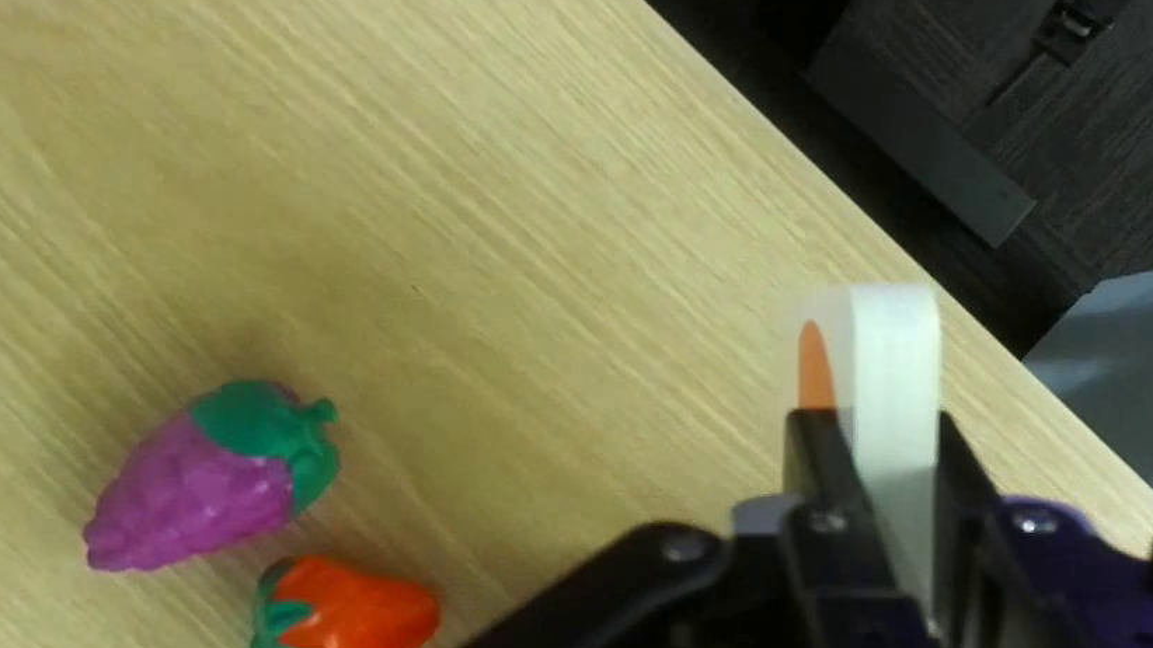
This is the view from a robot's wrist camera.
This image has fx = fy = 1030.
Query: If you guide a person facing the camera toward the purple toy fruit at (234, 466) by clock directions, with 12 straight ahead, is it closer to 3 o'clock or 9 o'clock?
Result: 3 o'clock.
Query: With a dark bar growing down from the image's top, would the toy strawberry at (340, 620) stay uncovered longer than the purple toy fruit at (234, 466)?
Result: Yes.
